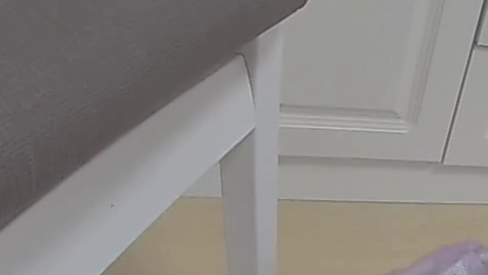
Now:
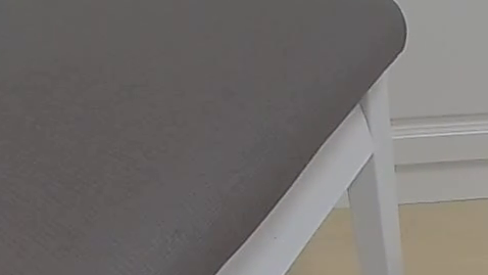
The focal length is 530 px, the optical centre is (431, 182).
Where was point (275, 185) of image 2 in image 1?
[123, 99]
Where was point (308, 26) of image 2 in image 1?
out of view
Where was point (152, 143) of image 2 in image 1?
out of view
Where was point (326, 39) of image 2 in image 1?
out of view
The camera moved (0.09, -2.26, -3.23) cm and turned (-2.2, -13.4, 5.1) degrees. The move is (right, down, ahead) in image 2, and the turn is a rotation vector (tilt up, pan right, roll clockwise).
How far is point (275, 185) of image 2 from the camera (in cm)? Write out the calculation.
Same point in image 1: (123, 99)
Lens distortion: too large to triangulate
Depth by eye ≈ 17.8 cm
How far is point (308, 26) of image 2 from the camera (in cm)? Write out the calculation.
Same point in image 1: out of view, so can't triangulate
Depth by eye ≈ 23.8 cm
